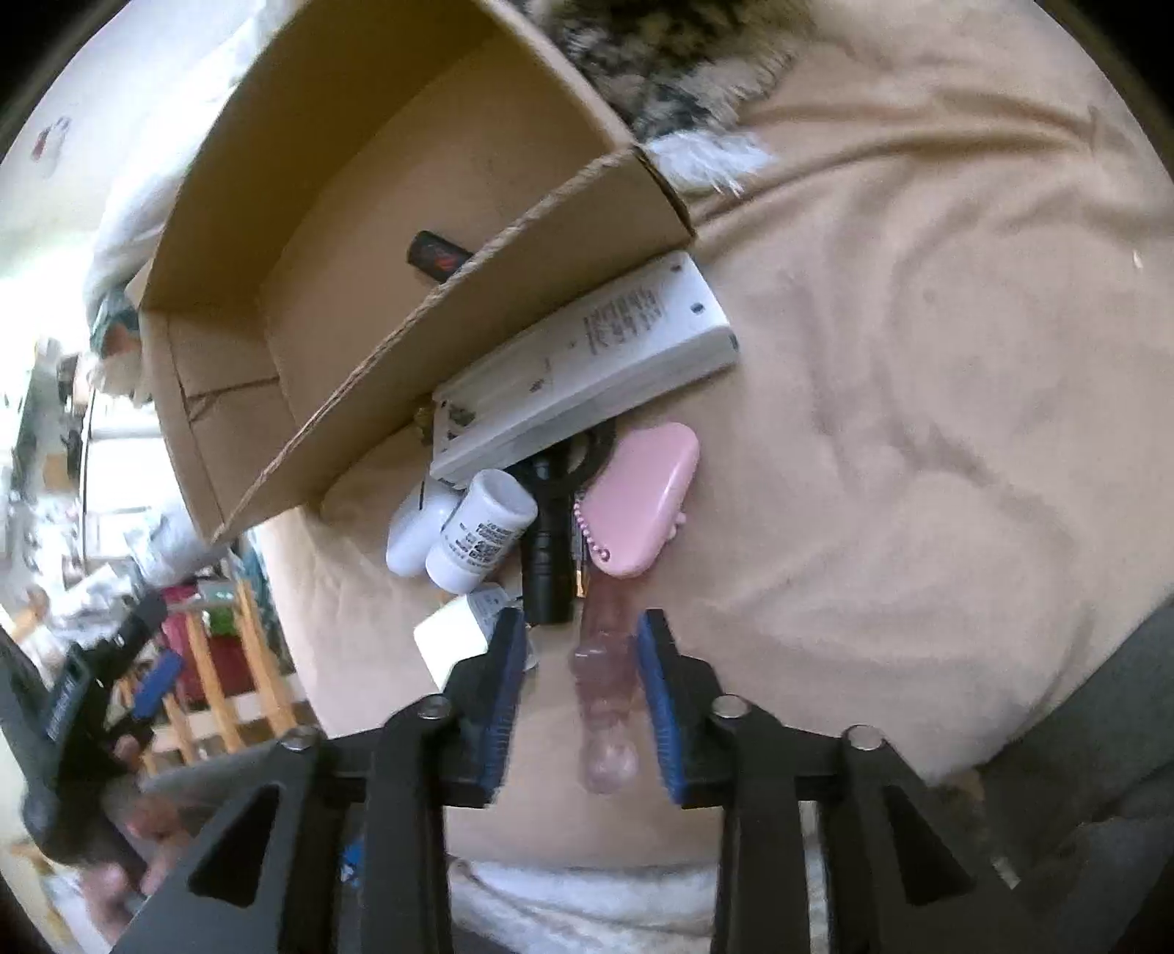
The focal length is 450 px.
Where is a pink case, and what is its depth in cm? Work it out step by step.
Pixel: (642, 503)
Edge pixels: (595, 565), (688, 427)
Size in pixels = √((688 − 595)² + (565 − 427)²) = 166 px
Physical size ≈ 5.3 cm
Distance from the camera = focal length × physical size / size in pixels = 450 × 5.3 / 166 = 14.4 cm
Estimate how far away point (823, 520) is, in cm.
12.5
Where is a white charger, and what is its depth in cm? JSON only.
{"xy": [451, 635], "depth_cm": 16.7}
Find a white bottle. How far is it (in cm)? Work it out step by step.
Pixel: (481, 531)
Edge pixels: (451, 513), (506, 554)
Size in pixels = √((506 − 451)² + (554 − 513)²) = 69 px
Physical size ≈ 2.4 cm
Distance from the camera = focal length × physical size / size in pixels = 450 × 2.4 / 69 = 15.7 cm
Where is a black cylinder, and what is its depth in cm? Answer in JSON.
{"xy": [547, 543], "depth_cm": 16.0}
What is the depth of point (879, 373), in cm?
11.3
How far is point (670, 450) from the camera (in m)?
0.14
